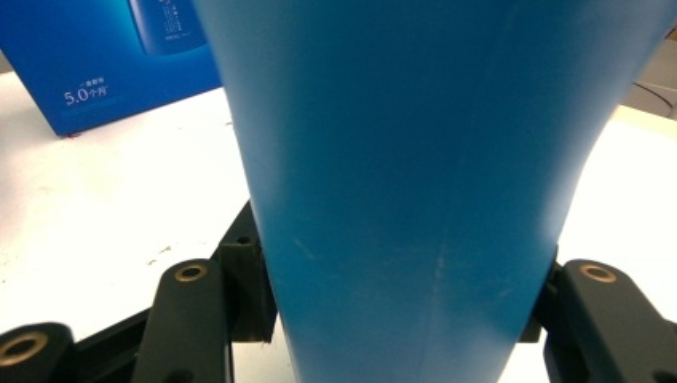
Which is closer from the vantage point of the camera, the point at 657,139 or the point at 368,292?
the point at 368,292

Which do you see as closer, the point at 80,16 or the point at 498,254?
the point at 498,254

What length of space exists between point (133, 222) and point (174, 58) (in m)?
0.19

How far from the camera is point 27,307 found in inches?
6.91

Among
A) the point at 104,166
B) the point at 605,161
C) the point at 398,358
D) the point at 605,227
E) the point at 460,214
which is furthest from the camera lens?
the point at 104,166

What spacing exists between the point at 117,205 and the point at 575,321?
0.26 metres

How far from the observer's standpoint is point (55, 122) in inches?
11.52

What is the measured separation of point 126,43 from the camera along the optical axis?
0.979ft

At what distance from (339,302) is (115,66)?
33.6 centimetres

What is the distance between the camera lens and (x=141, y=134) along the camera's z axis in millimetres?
302

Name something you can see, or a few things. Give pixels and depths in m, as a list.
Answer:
- blue bottle (415, 177): 0.044 m

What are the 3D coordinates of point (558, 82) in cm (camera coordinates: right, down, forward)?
(2.4, -1.2, 3.7)

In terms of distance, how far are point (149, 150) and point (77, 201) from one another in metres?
0.07

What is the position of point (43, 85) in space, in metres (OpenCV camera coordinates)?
(-0.236, -0.086, 0.277)

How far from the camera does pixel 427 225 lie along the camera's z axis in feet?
0.16

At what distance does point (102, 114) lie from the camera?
0.31m

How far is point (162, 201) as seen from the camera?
23.3cm

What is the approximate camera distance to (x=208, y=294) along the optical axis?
66mm
